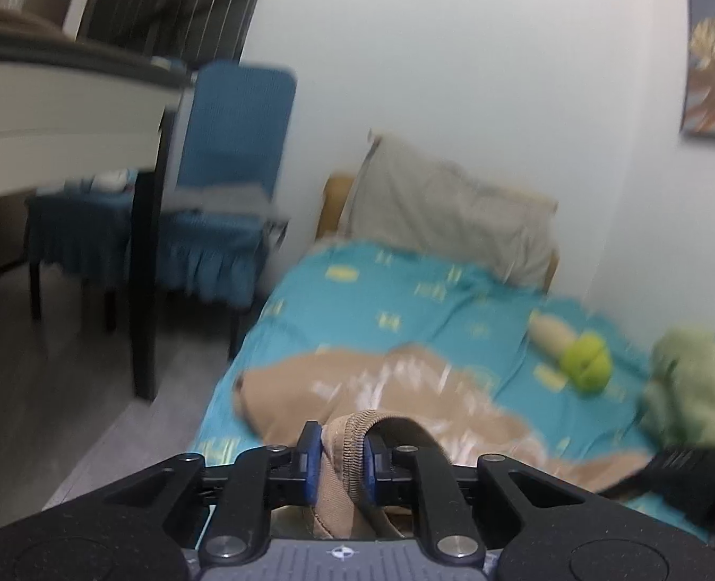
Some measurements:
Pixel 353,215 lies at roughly 1176 millimetres from the camera.
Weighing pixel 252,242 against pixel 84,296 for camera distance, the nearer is pixel 252,242.
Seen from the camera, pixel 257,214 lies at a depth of 1095 millimetres.
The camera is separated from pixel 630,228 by 1209 millimetres.
